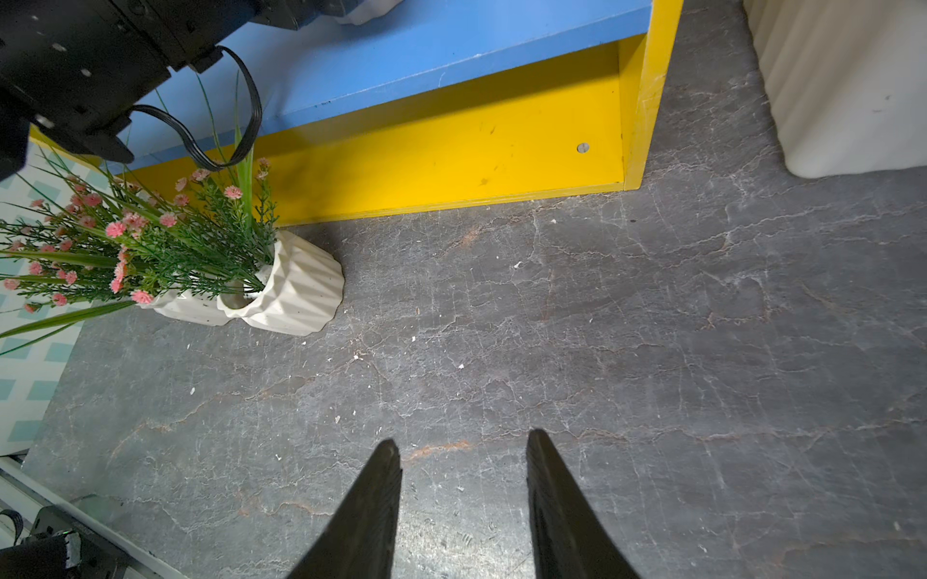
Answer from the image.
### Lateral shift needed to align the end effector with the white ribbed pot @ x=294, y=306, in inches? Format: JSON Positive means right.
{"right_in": -5.9}

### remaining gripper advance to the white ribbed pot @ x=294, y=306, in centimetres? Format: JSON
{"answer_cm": 19.5}

